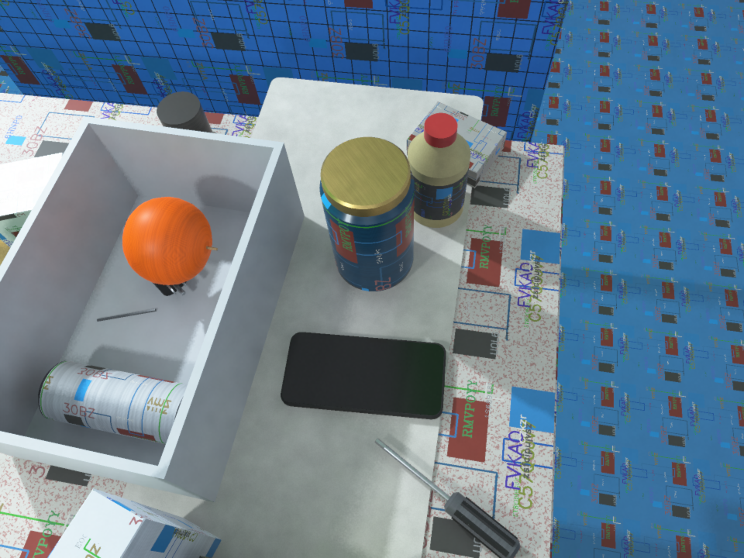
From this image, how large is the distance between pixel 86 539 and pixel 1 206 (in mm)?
378

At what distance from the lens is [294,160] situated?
684mm

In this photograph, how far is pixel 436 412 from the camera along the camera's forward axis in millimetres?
531

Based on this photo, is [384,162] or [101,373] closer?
[384,162]

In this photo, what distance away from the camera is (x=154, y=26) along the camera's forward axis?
41.08 inches

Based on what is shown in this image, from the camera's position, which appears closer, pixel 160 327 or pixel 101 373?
pixel 101 373

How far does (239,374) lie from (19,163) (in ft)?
1.079

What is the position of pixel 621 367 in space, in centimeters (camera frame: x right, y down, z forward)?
(59.6, 21.2, 141.9)

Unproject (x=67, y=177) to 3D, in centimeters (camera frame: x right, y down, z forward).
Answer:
(-28.1, -9.3, 54.9)

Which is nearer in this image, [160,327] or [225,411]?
[225,411]

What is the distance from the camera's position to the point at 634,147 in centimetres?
171.9

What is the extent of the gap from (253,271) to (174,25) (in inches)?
28.19

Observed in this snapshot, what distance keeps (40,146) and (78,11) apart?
1.508 feet

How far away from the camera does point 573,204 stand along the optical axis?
1.641 metres

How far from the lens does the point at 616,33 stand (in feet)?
6.355

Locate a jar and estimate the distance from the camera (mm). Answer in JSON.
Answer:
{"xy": [369, 211], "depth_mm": 475}

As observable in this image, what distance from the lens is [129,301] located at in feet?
1.991

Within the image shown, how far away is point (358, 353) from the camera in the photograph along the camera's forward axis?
56.1 centimetres
